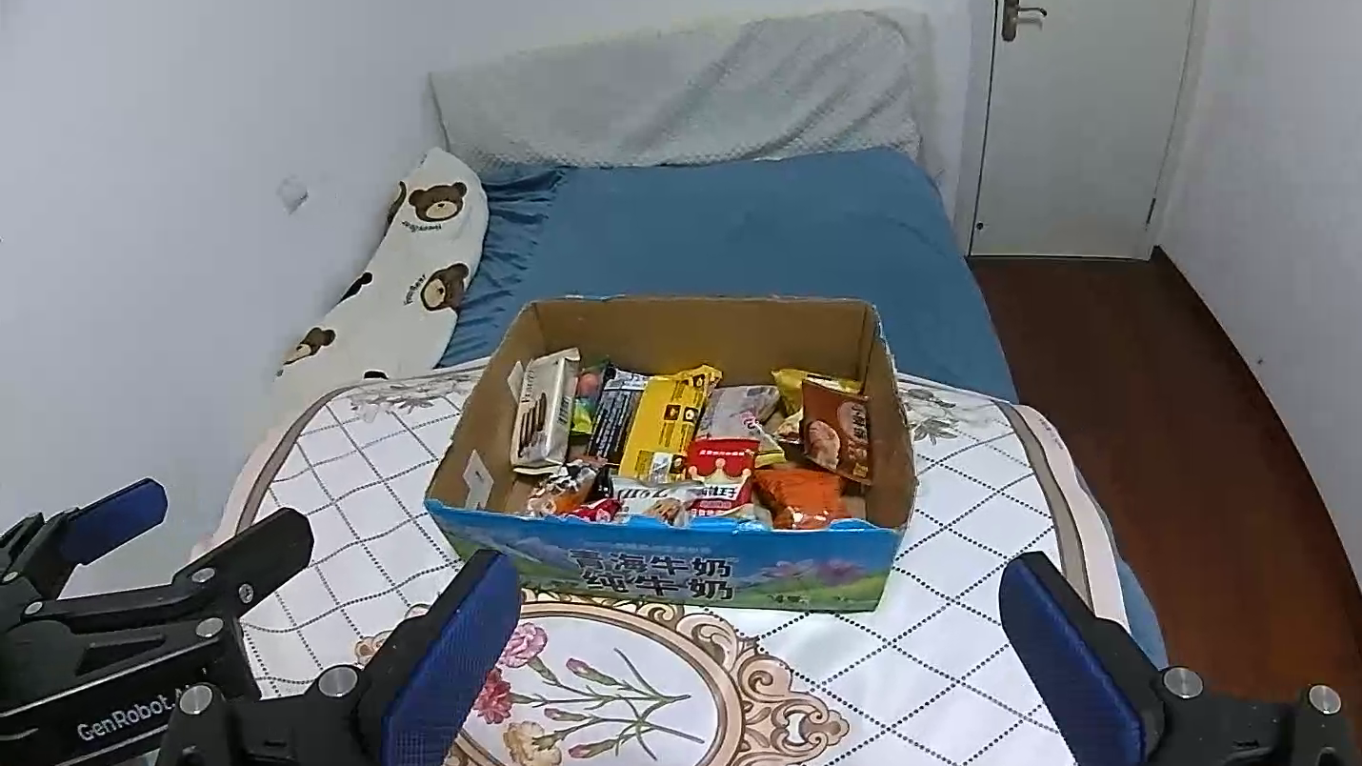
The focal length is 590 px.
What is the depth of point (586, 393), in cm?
53.1
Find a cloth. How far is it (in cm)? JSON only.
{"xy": [393, 319], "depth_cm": 112.8}
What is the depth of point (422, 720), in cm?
6.7
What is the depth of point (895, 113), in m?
1.565
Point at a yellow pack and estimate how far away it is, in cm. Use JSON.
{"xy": [669, 409], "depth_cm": 51.1}
